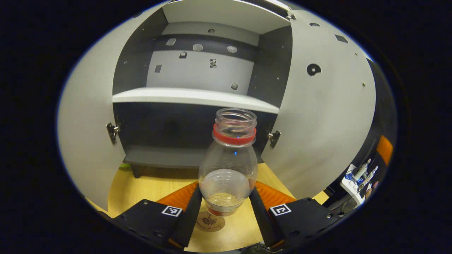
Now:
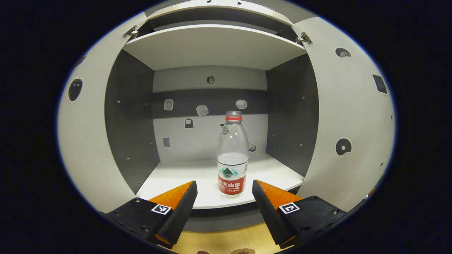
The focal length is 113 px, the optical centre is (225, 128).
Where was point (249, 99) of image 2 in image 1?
[239, 48]
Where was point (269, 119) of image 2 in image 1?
[254, 66]
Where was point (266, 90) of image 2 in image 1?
[256, 46]
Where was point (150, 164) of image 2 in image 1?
[138, 84]
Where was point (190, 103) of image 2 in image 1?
[189, 42]
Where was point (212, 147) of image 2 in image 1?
[196, 79]
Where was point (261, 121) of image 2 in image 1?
[247, 66]
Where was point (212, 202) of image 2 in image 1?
[183, 97]
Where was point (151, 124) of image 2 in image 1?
[151, 54]
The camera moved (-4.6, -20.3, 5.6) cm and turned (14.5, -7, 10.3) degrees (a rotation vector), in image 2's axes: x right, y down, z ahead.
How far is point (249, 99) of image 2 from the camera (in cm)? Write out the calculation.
Match in image 1: (239, 48)
Lens distortion: too large to triangulate
Depth ≈ 47.3 cm
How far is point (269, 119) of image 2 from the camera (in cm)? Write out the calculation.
Match in image 1: (254, 66)
Lens distortion: too large to triangulate
Depth ≈ 49.0 cm
